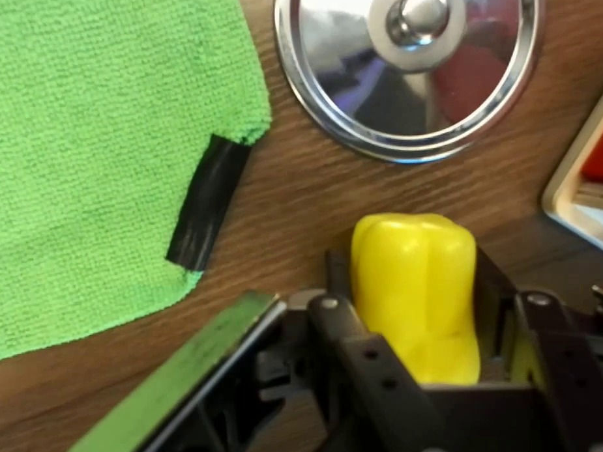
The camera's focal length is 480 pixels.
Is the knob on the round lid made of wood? No, the knob is shiny metal.
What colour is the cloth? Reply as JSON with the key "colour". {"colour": "green"}
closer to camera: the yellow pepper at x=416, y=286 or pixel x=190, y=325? The yellow pepper at x=416, y=286
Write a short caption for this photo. Robot gripper at work over a wooden tabletop
